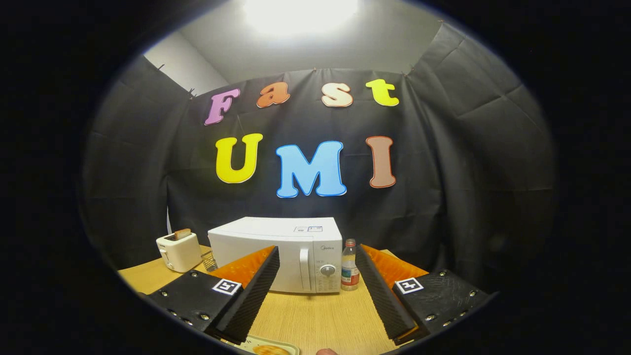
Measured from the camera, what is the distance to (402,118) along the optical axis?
756 millimetres

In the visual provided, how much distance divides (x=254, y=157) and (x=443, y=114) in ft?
3.497

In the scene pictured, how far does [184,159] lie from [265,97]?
2.350 feet

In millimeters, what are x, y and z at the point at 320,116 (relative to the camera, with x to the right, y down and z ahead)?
(0, -411, 795)

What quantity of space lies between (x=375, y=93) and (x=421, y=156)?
49.8 cm

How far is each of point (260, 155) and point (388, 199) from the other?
0.705m

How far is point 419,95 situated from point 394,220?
0.876 metres

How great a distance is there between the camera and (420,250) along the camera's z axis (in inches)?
25.96

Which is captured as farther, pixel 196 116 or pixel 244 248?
pixel 196 116

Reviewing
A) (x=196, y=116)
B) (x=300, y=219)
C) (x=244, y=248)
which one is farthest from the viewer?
(x=196, y=116)

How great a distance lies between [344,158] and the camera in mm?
762

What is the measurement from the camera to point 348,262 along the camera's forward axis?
400 millimetres

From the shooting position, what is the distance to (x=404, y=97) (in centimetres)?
76.2

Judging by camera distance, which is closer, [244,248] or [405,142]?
[244,248]

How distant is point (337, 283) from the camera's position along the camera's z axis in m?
0.371

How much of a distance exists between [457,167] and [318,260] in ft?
2.483

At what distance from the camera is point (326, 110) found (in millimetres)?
795

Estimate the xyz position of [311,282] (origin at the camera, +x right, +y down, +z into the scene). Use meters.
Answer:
(-0.025, 0.318, 0.372)

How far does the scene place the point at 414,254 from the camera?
66.9 cm

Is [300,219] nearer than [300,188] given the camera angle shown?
Yes

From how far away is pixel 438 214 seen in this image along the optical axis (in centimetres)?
64.0

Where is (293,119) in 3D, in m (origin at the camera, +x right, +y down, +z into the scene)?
(-0.148, -0.407, 0.812)

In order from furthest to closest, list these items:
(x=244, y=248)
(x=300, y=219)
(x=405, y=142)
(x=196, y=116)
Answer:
(x=196, y=116) → (x=405, y=142) → (x=300, y=219) → (x=244, y=248)
